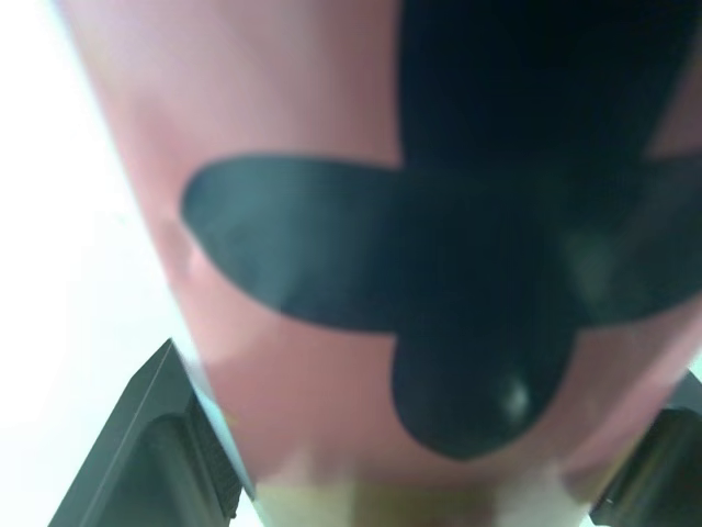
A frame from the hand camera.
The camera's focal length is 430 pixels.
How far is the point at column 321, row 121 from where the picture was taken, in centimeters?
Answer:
~5.0 centimeters
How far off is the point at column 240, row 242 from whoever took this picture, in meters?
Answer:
~0.060 meters
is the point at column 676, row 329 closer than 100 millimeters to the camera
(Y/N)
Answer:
Y
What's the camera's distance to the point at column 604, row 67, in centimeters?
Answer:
~4.6 centimeters
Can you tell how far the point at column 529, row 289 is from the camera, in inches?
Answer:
~2.3 inches
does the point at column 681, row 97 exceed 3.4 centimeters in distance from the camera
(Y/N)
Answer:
Y
